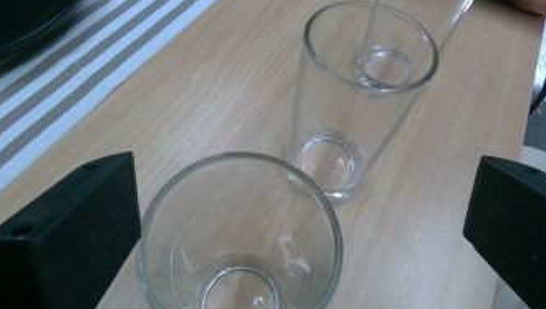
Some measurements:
(1) Which of the spot at (473, 294) or the spot at (29, 85) is the shorter distance from the camera? Answer in a sentence.
Solution: The spot at (473, 294) is closer.
(2) Find the depth of the spot at (246, 5). (in inches) Roughly is fine. Answer in a sentence.
Solution: The depth is 14 in.
(3) dist the spot at (394, 158) to the spot at (70, 29) in inches? Roughly is fine. Tell me briefly.
Solution: Close to 12 in.
